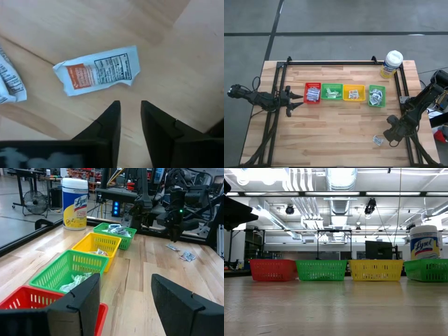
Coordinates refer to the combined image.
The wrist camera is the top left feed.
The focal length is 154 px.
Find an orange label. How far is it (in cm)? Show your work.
Location: (79, 76)
Edges: (75, 64), (81, 88)
Apparent span = √((81 − 75)² + (88 − 64)²) = 25 px
Real span ≈ 2.0 cm
Distance from the camera = focal length × real span ÷ apparent span = 154 × 2.0 ÷ 25 = 12.3 cm
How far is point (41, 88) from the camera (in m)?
0.130
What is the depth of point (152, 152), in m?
0.084
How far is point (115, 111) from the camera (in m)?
0.087
